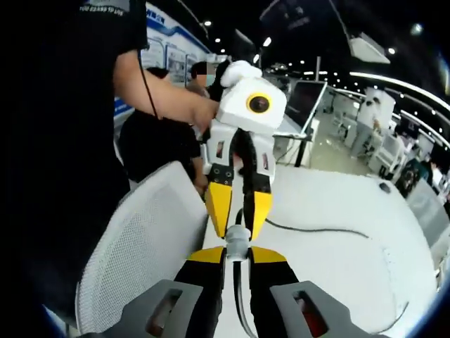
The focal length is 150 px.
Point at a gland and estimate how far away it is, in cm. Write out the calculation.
Location: (238, 243)
Edge pixels: (226, 243), (249, 243)
Span in pixels = 249 - 226 = 23 px
Physical span ≈ 1.8 cm
Depth = focal length · physical span / span in pixels = 150 · 1.8 / 23 = 11.7 cm
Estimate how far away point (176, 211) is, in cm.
30.0
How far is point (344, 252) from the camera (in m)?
0.281
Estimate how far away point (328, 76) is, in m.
3.454
